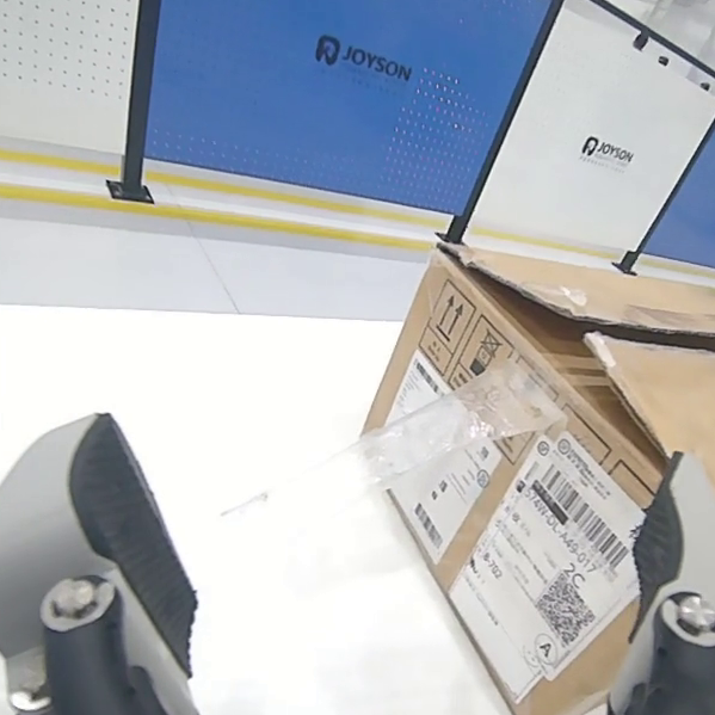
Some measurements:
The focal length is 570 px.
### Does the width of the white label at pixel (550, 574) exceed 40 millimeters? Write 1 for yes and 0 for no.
1

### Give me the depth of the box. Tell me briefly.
Along the camera's viewing axis, the box is 298 millimeters out.

